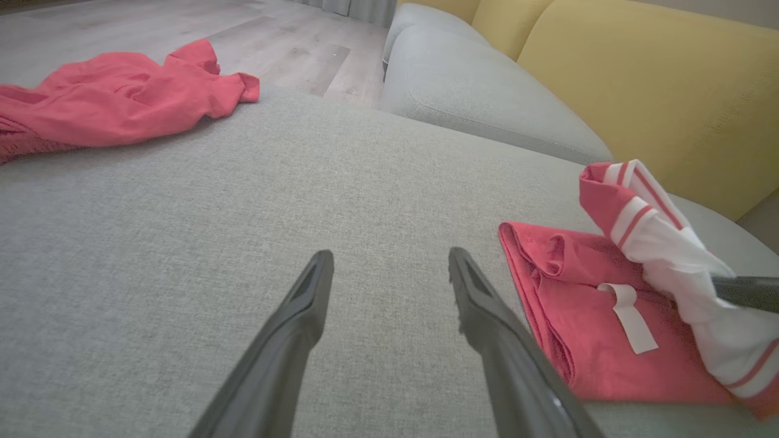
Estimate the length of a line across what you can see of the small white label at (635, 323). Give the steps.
Real size ≈ 5.1 cm
Endpoints: (613, 284), (651, 350)
Size in pixels = √((651 - 613)² + (350 - 284)²) = 76 px
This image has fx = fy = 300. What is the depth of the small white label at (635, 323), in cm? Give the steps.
Distance from the camera = focal length × real size / size in pixels = 300 × 5.1 / 76 = 20.1 cm
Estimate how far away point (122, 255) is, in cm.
17.1
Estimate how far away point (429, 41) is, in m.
1.05
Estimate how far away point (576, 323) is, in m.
0.20
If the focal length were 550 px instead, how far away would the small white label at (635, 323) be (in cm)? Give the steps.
Distance from the camera = focal length × real size / size in pixels = 550 × 5.1 / 76 = 36.9 cm
